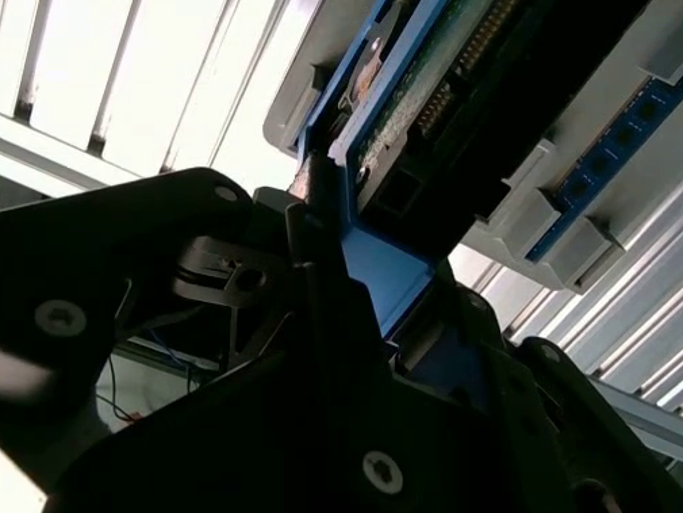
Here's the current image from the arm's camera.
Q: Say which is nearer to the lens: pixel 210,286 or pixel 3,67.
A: pixel 210,286
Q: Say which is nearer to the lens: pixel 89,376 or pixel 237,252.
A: pixel 89,376
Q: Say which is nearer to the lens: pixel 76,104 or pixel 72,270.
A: pixel 72,270
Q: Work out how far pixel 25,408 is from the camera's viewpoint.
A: 6.5 centimeters
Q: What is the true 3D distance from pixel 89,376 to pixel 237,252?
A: 4.4 centimeters
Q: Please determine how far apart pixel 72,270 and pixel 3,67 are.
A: 24.8 centimeters
